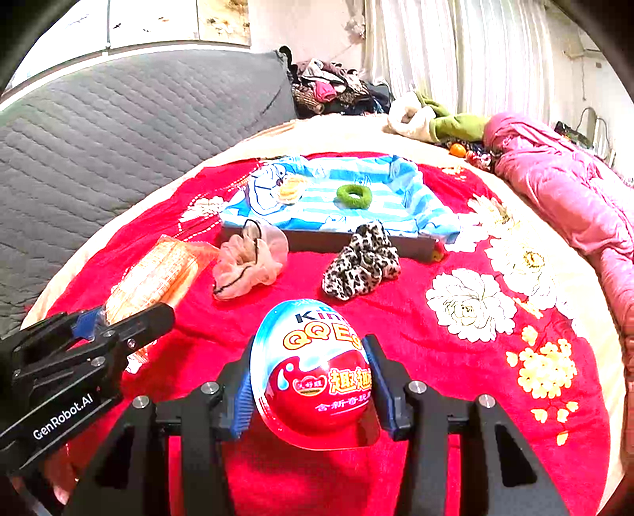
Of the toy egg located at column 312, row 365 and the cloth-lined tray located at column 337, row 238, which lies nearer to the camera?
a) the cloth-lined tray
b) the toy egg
b)
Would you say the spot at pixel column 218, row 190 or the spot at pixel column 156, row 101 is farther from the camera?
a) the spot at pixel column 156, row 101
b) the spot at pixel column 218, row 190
a)
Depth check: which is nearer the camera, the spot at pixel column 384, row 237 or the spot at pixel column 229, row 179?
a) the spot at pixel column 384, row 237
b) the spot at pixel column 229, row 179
a)
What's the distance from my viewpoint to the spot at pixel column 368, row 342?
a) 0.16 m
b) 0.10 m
b)
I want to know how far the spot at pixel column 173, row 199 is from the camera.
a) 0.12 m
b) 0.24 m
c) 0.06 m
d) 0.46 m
d)
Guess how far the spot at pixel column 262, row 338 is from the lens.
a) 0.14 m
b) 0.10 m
b)
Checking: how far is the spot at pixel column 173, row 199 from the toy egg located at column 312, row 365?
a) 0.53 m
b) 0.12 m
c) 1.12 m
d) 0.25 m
a)
